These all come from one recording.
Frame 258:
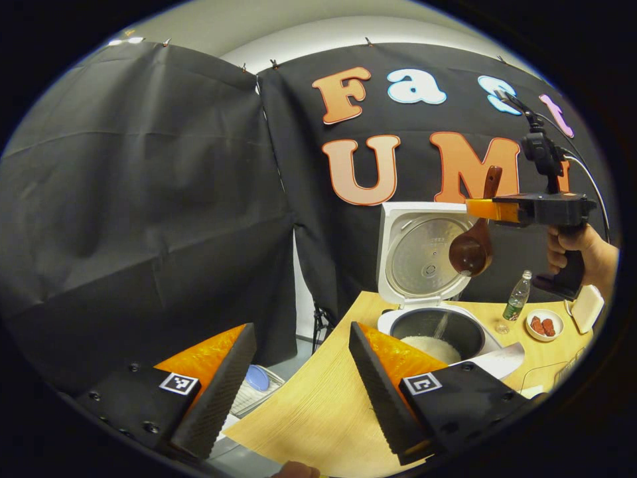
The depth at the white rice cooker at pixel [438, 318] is 420 millimetres.
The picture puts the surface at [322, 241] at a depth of 1029 millimetres.
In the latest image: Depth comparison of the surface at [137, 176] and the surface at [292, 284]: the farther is the surface at [292, 284].
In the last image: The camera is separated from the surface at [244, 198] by 752 millimetres.
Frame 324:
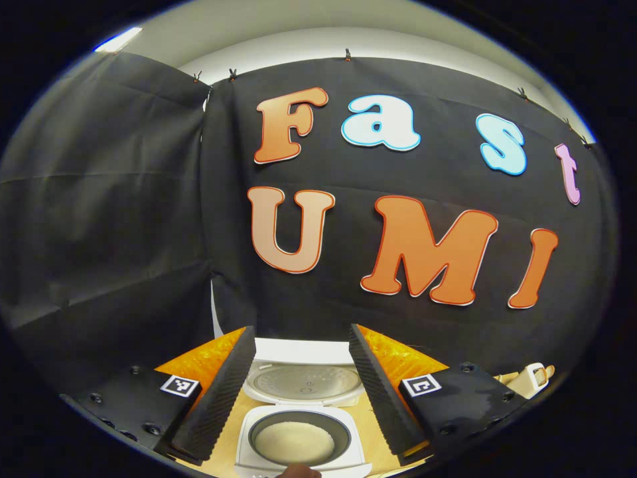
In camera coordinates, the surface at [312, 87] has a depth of 567 millimetres.
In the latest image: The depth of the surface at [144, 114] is 431 millimetres.
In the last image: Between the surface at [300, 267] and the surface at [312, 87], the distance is 719 millimetres.
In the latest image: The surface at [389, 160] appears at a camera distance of 514 millimetres.
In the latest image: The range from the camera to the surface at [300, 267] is 672 millimetres.
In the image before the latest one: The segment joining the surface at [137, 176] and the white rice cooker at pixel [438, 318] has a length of 873 millimetres.
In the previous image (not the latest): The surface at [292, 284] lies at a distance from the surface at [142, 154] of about 960 millimetres.
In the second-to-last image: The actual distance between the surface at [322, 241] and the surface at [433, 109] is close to 832 millimetres.
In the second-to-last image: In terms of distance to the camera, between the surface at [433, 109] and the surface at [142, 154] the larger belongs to the surface at [433, 109].
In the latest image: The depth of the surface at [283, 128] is 622 millimetres.
